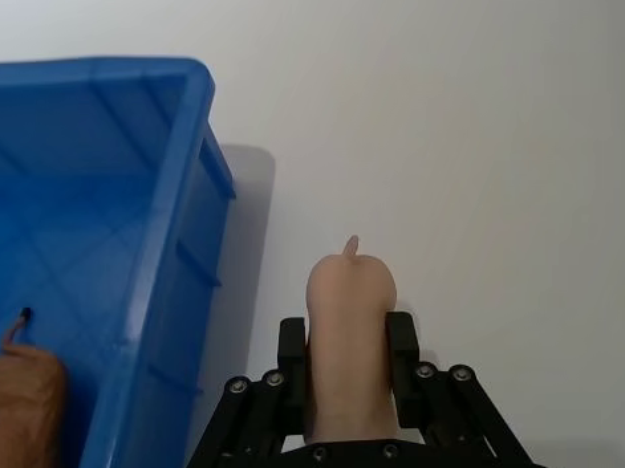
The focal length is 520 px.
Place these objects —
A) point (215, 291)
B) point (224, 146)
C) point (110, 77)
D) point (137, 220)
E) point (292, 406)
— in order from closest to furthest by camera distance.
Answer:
point (292, 406)
point (110, 77)
point (215, 291)
point (137, 220)
point (224, 146)

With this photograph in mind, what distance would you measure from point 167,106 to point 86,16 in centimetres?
18.4

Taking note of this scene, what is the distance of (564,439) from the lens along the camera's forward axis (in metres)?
0.197

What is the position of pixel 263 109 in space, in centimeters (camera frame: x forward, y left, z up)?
(29.4, 2.8, 7.1)

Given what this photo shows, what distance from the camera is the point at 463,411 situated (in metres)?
0.143

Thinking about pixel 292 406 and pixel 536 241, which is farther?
pixel 536 241

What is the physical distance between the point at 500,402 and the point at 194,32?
27.9 centimetres

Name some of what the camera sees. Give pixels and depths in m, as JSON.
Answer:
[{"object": "doll", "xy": [352, 326], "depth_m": 0.161}]

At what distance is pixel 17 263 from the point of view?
263 millimetres

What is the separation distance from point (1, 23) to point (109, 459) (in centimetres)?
34.5

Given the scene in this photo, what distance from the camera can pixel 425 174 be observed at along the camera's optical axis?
26.0 cm

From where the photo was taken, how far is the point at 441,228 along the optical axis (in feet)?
0.802

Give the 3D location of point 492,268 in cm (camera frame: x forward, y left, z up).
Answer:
(23.2, -8.1, -1.5)

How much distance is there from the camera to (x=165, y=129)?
24.3 centimetres

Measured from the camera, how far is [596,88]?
10.63 inches

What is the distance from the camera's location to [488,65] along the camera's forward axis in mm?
288

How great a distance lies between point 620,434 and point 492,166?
12.8 cm

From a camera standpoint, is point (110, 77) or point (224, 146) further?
point (224, 146)
